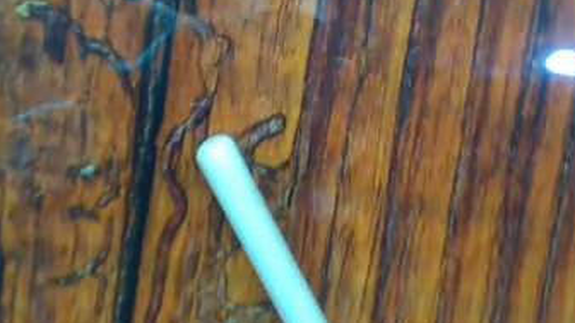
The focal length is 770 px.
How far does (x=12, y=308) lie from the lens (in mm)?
313

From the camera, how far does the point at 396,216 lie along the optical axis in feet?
0.994

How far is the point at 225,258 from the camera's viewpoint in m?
0.308

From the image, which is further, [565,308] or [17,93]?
[565,308]

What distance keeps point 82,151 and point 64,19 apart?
5.0 cm

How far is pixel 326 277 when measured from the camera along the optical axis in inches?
12.20

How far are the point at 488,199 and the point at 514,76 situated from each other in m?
0.049

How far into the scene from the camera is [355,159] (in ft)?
0.976

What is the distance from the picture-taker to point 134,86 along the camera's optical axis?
29.0 cm

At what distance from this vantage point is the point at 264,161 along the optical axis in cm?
29.7

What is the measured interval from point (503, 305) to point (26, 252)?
0.191 meters

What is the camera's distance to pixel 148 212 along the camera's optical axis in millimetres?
303

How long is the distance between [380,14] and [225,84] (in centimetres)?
6.3

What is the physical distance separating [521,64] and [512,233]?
67 millimetres

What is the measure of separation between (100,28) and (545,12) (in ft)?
0.537

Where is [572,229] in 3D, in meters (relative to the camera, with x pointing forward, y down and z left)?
(0.304, 0.027, -0.113)

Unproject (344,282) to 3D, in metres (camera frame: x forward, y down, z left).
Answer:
(0.310, 0.049, -0.023)

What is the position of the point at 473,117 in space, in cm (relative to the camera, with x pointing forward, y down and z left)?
(29.3, -1.7, -7.1)

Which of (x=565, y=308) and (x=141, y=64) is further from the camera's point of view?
(x=565, y=308)

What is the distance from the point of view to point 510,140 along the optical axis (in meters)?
0.295

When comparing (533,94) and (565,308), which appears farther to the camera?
(565,308)
